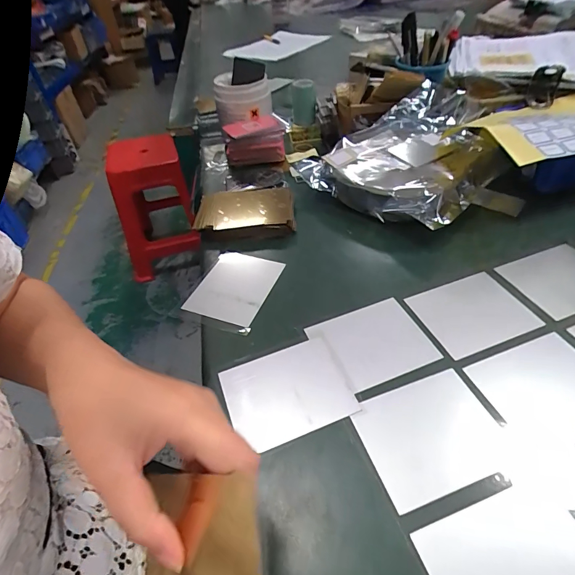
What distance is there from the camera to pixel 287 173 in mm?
571

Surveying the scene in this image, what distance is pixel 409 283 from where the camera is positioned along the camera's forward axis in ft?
1.247

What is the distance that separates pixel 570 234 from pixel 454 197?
0.137 meters

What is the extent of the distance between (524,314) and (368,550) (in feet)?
0.824

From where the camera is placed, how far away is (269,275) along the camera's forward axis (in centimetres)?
42.3

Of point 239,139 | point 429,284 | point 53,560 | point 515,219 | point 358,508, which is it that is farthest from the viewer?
point 239,139

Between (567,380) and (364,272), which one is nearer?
(567,380)

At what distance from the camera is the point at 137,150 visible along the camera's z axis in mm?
1384

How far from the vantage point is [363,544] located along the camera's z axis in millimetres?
222

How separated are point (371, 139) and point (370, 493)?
454 mm

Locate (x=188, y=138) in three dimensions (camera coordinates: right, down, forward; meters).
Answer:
(-0.189, -0.284, 0.686)

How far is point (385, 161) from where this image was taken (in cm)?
48.7

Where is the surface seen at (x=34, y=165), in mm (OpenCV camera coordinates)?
(-1302, -631, 1858)

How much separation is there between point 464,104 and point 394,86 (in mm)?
115

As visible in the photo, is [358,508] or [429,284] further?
[429,284]

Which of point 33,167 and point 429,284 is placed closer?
point 429,284

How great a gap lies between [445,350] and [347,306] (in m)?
0.097

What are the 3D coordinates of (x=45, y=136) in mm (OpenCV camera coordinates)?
(-1469, -915, 2187)

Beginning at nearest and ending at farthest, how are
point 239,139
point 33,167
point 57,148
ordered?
point 239,139, point 33,167, point 57,148

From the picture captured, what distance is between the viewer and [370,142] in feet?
1.695

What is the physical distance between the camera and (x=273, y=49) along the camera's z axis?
3.687 feet

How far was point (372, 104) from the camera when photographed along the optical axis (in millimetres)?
593

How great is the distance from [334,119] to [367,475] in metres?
0.567
